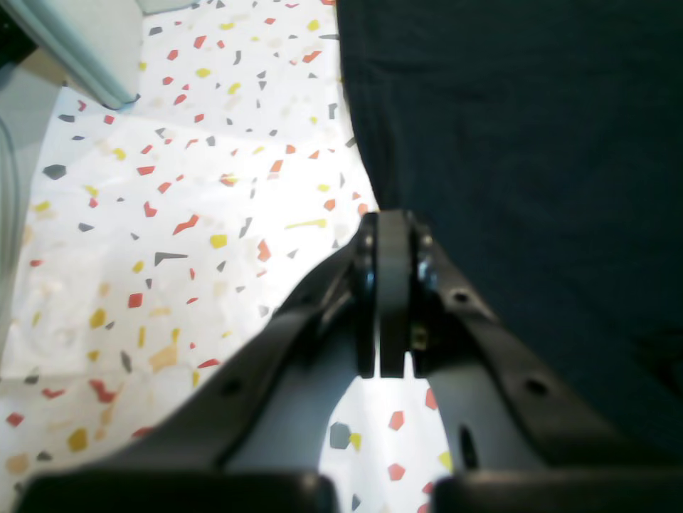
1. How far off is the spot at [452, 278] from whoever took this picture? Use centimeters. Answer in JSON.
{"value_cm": 9.2}
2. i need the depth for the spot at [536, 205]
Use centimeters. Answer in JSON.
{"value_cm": 23.9}
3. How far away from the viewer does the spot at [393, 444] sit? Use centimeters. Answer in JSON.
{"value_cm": 21.3}
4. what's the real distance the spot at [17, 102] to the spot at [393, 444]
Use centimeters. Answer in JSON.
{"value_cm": 40.0}
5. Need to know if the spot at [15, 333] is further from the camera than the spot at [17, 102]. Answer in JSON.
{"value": false}
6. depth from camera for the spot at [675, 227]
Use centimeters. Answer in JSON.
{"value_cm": 21.4}
